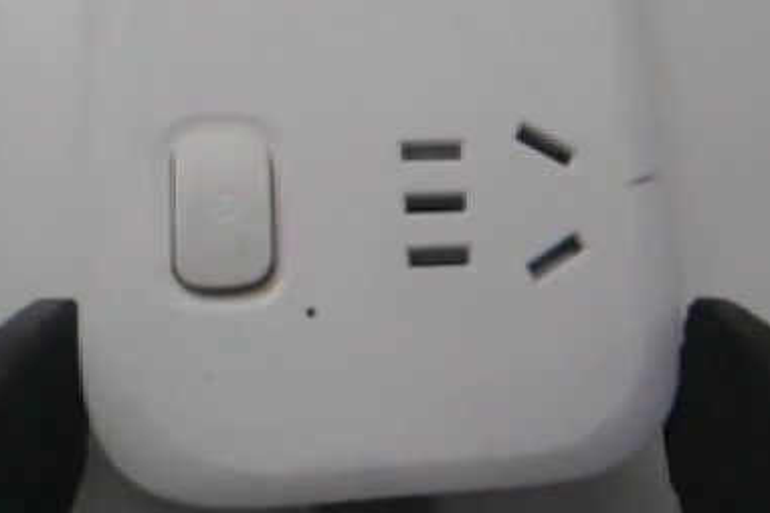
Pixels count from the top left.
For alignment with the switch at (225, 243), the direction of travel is left.
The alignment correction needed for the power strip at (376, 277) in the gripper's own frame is 0.2 cm to the left and 1.8 cm up.
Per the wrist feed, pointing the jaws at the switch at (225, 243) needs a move up.
